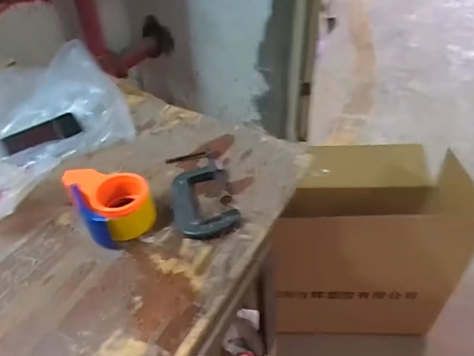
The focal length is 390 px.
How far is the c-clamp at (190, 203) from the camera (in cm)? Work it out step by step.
Endpoints: (191, 153), (212, 238)
True size ≈ 13.8 cm
Size in the image = √((212 - 191)² + (238 - 153)²) = 88 px
Depth = focal length · true size / size in the image = 390 · 13.8 / 88 = 61.2 cm
